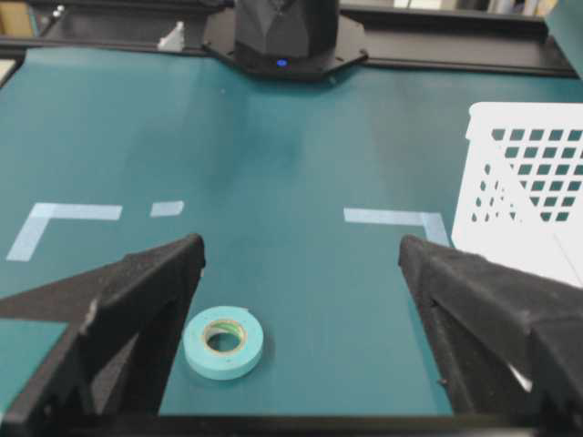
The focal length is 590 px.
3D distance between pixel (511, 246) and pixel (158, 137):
34.7 centimeters.
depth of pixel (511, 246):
49.6 centimeters.
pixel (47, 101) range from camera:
63.1 centimeters.
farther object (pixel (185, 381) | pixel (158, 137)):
Pixel (158, 137).
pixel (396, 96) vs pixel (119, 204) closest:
Pixel (119, 204).
